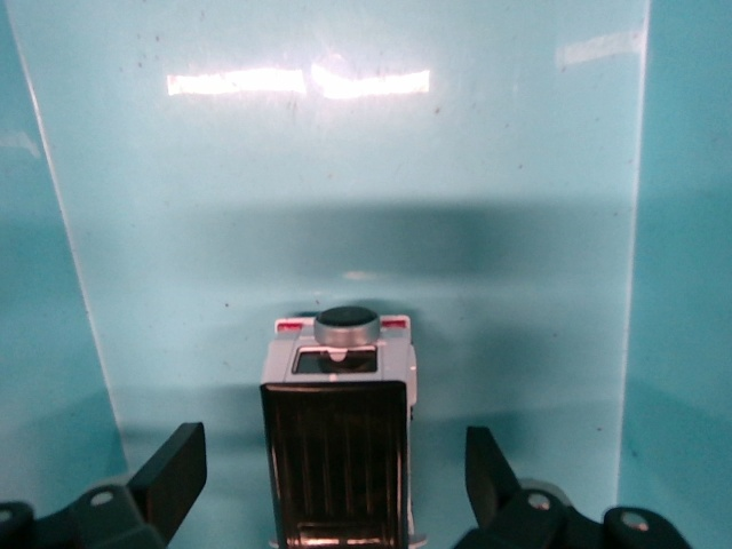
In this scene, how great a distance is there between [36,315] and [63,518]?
0.083 meters

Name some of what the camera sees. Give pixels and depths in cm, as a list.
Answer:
- jeep (335, 480): 13.7 cm

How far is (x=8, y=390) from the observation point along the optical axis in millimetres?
143

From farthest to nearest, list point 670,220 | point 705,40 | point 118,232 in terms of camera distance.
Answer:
point 118,232 → point 670,220 → point 705,40

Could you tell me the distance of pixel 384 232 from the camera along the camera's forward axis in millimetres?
171

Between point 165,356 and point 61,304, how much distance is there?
0.043 metres

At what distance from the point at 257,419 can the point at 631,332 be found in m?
0.160

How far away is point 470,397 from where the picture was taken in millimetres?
188

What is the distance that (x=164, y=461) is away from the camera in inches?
4.84

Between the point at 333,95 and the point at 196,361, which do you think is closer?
the point at 333,95

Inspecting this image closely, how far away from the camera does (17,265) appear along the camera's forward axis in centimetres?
15.0

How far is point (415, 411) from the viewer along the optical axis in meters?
0.190

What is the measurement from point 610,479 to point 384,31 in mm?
210

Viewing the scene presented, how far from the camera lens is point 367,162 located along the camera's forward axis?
6.48 inches

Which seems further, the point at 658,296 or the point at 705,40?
the point at 658,296

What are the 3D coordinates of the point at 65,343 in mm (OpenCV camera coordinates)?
(-116, 26, 168)

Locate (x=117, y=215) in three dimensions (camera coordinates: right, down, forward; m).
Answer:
(-0.098, -0.024, 0.170)

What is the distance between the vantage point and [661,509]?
17.1 cm
